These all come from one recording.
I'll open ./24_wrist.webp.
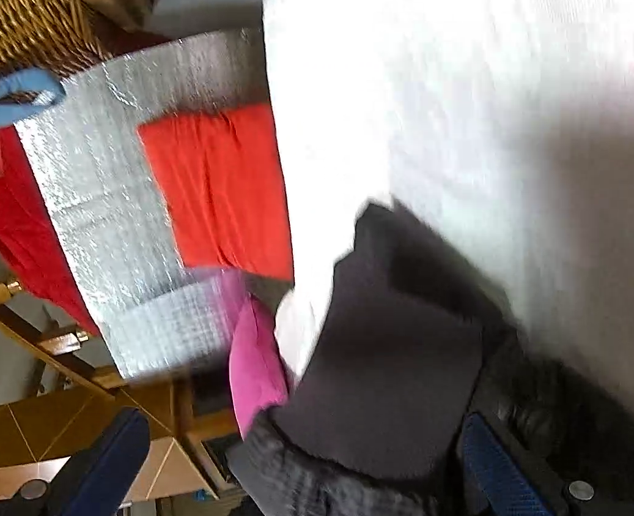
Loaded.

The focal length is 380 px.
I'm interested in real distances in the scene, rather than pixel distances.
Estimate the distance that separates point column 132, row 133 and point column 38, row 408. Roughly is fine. Approximately 1173 mm.
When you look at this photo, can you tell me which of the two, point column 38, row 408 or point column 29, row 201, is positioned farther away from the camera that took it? Point column 38, row 408.
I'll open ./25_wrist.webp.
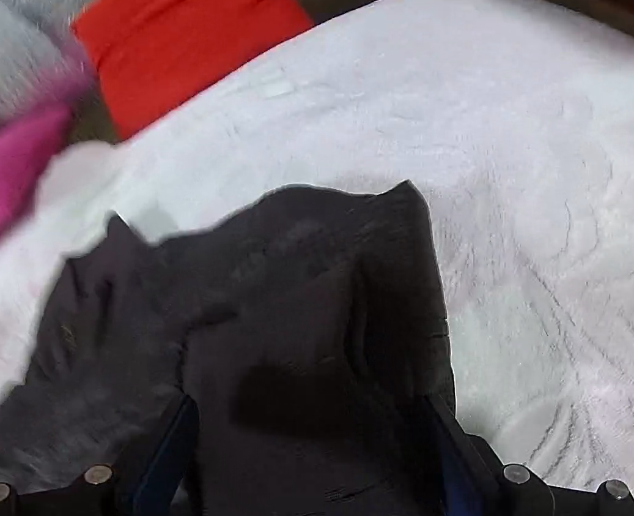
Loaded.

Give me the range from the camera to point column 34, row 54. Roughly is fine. Approximately 588 mm.
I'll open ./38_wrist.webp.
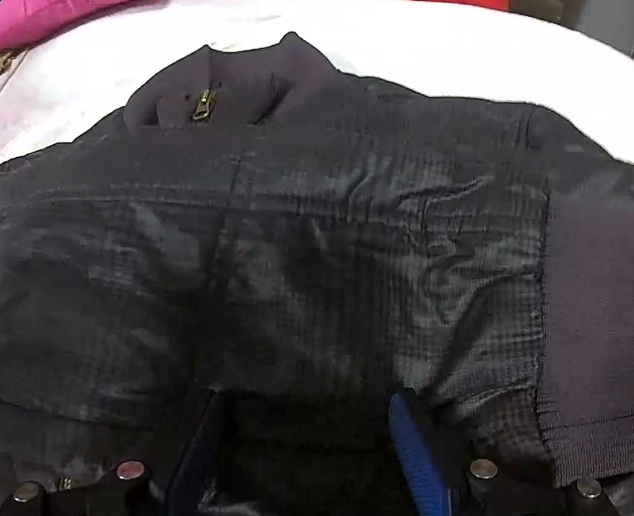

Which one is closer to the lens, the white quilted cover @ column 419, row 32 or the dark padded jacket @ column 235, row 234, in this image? The dark padded jacket.
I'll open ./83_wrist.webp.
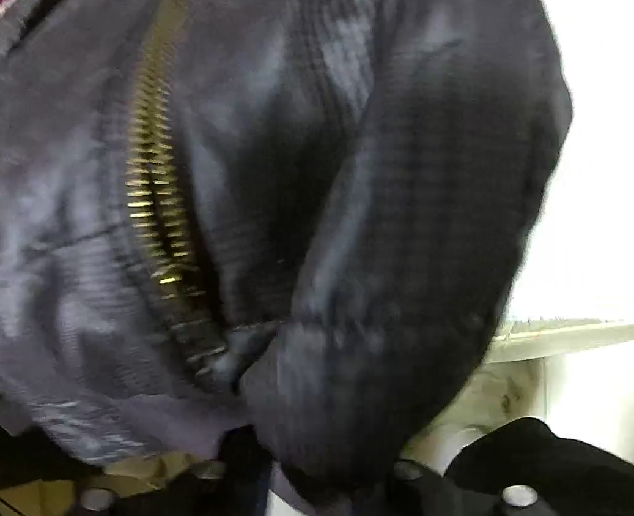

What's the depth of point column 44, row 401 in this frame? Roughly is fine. Approximately 148 mm.
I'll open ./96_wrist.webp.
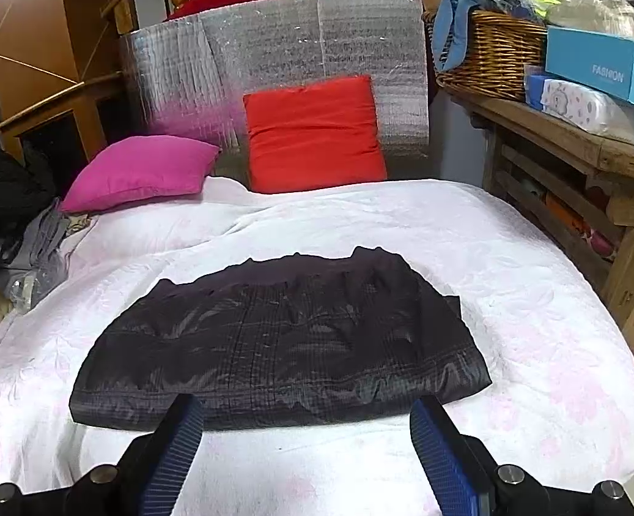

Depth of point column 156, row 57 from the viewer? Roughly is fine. Approximately 1045 mm.
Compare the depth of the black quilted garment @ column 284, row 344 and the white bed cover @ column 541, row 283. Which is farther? The white bed cover.
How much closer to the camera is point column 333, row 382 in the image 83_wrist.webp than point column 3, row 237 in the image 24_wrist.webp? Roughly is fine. 703 mm.
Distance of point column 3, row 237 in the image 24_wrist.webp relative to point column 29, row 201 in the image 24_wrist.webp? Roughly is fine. Approximately 145 mm.
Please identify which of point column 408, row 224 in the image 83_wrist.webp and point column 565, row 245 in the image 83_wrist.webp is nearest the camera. Point column 408, row 224 in the image 83_wrist.webp.
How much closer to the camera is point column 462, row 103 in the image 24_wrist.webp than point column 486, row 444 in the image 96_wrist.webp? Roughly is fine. 185 mm.
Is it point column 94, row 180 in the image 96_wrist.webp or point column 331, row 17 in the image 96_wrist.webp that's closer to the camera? Point column 94, row 180 in the image 96_wrist.webp.
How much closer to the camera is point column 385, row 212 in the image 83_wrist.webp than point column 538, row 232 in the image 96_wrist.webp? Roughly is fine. 665 mm.
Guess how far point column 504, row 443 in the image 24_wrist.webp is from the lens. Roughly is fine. Approximately 78 mm.
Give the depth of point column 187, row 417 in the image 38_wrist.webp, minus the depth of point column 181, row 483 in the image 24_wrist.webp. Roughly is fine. -1012 mm.
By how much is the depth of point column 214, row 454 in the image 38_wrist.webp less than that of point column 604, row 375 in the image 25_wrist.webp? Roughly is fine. 23 mm.
